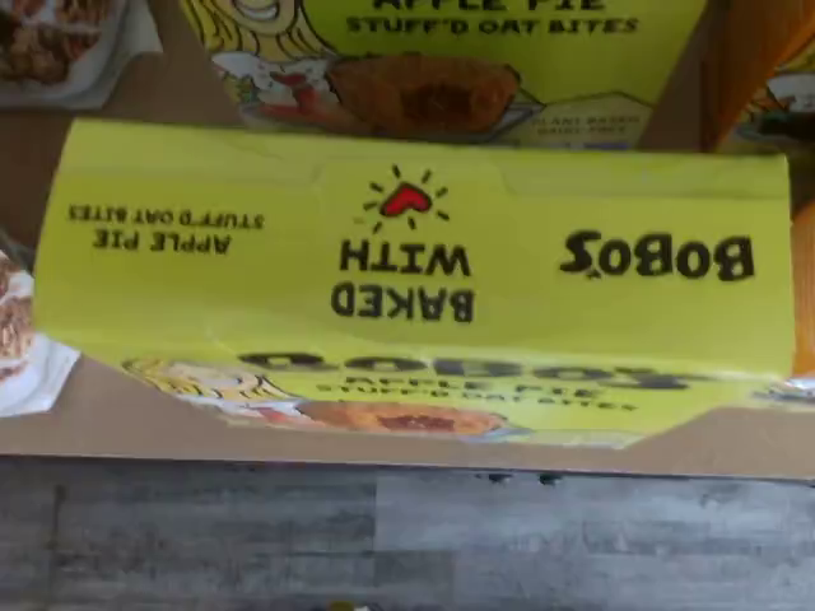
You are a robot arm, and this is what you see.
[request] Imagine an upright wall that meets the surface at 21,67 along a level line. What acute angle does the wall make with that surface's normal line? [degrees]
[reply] Approximately 80 deg
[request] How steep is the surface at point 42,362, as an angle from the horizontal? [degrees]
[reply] Approximately 85 deg
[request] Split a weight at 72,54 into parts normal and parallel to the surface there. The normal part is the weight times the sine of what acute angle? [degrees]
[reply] Approximately 4 deg
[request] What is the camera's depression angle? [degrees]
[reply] Approximately 77 deg
